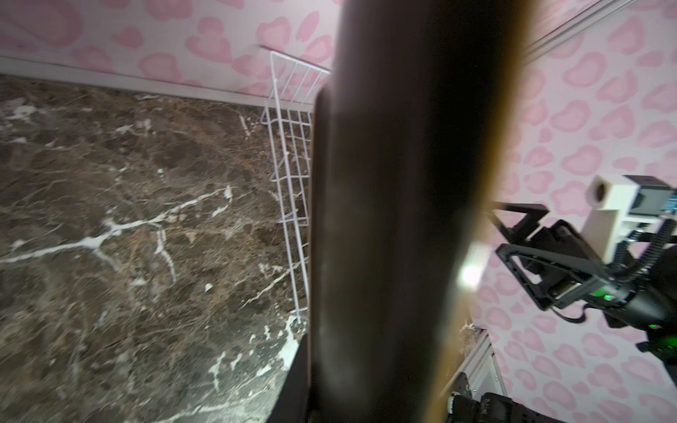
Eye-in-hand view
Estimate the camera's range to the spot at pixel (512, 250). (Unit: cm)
26.8 cm.
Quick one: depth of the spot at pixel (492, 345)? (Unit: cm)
82.1 cm.
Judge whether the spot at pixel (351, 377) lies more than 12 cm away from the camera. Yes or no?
No.
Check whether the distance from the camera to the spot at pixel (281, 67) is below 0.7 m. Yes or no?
Yes.
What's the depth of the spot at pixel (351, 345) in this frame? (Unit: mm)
62 mm.
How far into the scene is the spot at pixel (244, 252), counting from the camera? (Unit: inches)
15.4 in.
